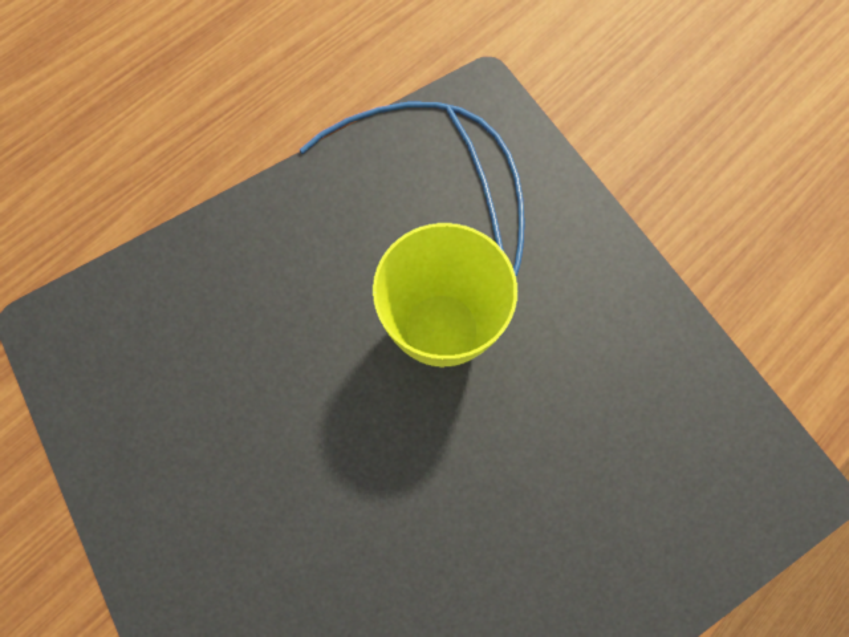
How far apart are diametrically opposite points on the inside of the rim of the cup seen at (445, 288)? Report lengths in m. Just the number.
0.064
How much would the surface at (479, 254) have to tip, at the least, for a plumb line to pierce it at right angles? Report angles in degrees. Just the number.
84
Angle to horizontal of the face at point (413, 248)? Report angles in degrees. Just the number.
84
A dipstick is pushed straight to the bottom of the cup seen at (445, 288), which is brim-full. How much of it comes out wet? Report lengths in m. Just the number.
0.069
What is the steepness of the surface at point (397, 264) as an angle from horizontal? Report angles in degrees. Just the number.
84
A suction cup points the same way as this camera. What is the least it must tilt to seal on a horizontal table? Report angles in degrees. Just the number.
17
